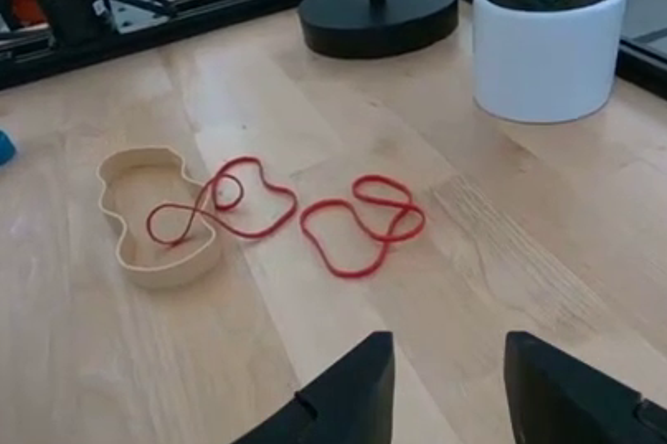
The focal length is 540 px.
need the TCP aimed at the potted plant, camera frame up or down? up
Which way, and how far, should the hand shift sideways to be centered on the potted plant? right by 0.088 metres
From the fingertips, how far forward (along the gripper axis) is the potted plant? 0.284 metres
